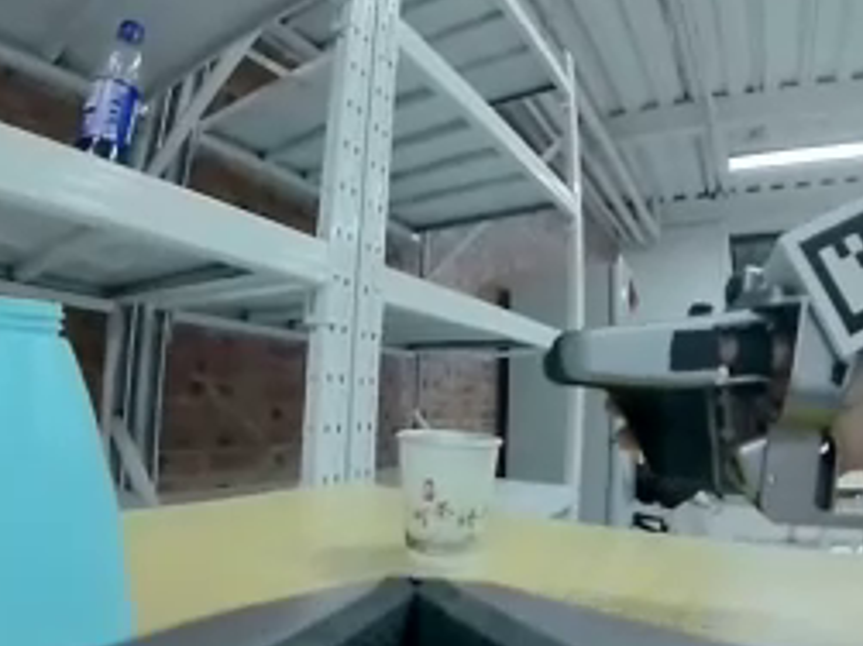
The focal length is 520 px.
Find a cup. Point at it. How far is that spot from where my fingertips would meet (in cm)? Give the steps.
Where the fingertips would meet: pixel (459, 564), depth ≈ 11.0 cm
Cup: pixel (445, 489), depth ≈ 34.2 cm
Ahead = object depth - fingertip depth = 34.2 - 11.0 = 23.2 cm
Right of the fingertips ≈ 0.6 cm
Down from the fingertips ≈ 5.7 cm
Straight-line distance = √(ahead² + right² + down²) = √(23.2² + 0.6² + 5.7²) = 23.9 cm
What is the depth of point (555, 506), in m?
1.265
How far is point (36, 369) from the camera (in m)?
0.138
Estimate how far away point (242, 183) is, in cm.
128.4
